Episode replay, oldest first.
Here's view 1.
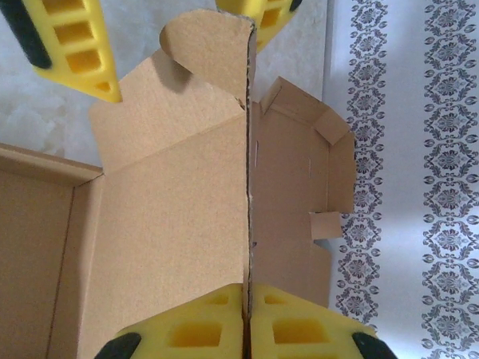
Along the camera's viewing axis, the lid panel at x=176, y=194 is 6.6 inches out.
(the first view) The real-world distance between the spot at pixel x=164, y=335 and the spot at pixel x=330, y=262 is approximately 21.0 inches.
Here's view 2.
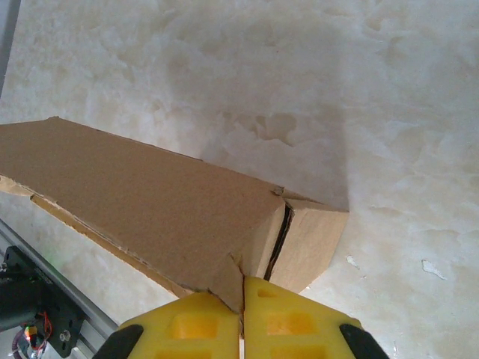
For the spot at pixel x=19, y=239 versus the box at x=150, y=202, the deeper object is the spot at pixel x=19, y=239.
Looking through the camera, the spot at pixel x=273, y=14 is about 10.5 inches away.
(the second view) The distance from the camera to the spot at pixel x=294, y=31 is 10.2 inches.
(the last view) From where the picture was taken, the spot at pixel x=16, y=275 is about 17.1 inches away.
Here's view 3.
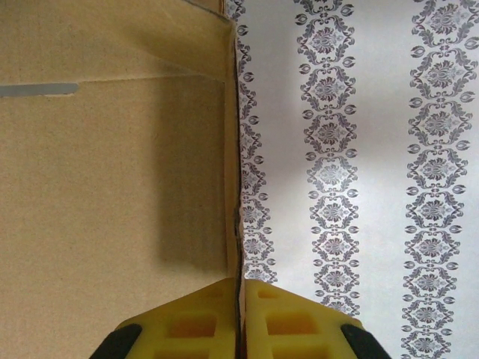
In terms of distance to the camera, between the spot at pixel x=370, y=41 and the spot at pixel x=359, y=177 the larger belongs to the spot at pixel x=359, y=177.
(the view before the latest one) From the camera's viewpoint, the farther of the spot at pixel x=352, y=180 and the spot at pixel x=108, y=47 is the spot at pixel x=108, y=47.
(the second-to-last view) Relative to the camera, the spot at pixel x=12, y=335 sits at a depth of 18.0 inches.
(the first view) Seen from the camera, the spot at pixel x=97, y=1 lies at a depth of 3.8 inches.
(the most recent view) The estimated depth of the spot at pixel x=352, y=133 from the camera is 15.8 inches.
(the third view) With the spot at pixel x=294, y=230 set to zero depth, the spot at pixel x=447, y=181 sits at -3.1 inches.
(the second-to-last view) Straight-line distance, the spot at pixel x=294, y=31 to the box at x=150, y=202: 8.7 inches.
